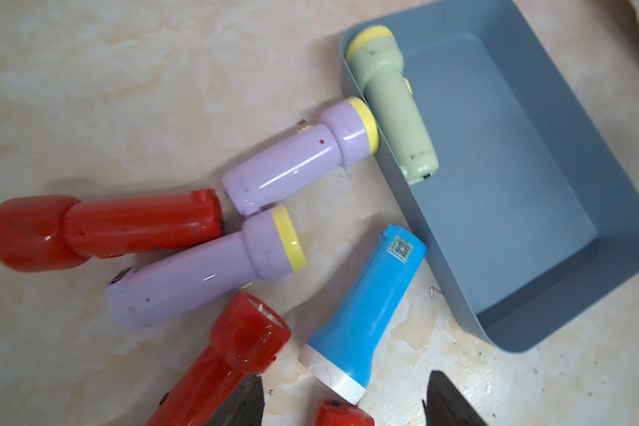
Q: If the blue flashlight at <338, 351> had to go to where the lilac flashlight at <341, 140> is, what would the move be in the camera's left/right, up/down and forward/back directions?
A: 2 mm right, 132 mm up and 39 mm forward.
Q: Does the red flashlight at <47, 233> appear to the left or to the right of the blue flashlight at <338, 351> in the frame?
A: Left.
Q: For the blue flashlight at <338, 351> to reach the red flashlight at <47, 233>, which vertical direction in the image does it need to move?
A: Up.
